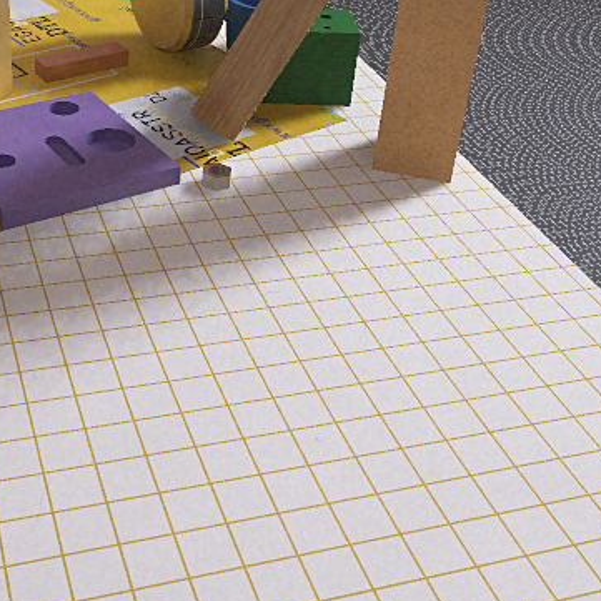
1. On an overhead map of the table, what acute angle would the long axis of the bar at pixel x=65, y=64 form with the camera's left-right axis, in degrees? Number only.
39
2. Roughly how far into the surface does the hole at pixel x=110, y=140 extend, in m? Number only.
0.008
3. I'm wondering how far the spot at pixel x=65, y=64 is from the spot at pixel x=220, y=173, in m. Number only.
0.163
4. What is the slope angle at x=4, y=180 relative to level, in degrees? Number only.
0
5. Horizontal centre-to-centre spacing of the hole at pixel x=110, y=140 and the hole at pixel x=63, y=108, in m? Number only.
0.050
